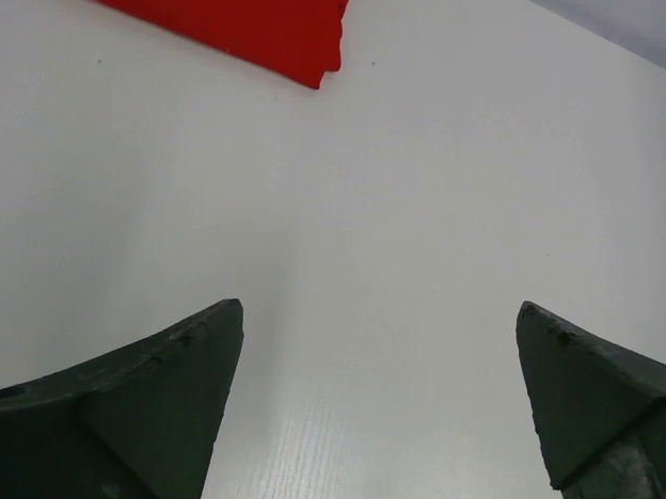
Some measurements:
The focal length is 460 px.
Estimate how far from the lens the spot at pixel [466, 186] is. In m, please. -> 0.439
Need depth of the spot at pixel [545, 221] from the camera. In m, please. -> 0.450
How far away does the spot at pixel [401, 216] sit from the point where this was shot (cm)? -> 40.7
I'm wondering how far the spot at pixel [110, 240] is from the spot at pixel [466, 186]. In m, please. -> 0.308
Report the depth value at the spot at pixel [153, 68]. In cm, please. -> 39.2
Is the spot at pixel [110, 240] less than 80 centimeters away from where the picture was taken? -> Yes.
